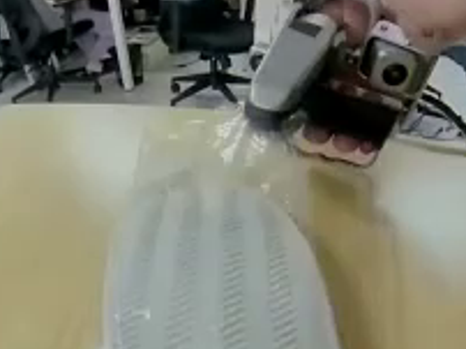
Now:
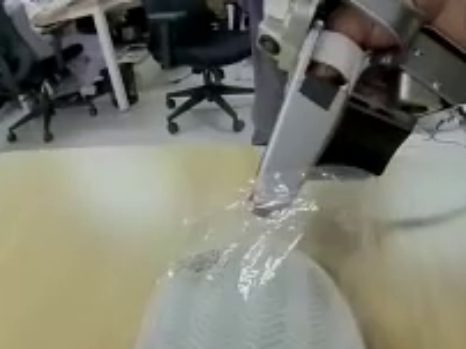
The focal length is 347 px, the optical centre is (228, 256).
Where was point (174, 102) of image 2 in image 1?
[178, 87]
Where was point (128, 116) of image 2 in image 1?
[131, 96]
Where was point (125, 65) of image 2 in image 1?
[134, 46]
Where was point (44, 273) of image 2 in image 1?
[42, 202]
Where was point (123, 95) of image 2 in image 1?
[129, 75]
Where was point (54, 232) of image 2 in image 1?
[54, 169]
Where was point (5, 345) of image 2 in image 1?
out of view
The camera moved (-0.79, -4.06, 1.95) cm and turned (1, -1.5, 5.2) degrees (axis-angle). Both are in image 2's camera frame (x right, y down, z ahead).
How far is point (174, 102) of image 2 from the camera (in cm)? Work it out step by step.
Match in image 1: (178, 87)
Lens distortion: too large to triangulate
Depth by eye ≈ 236.0 cm
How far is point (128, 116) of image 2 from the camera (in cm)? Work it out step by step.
Match in image 1: (131, 96)
Lens distortion: too large to triangulate
Depth by eye ≈ 233.9 cm
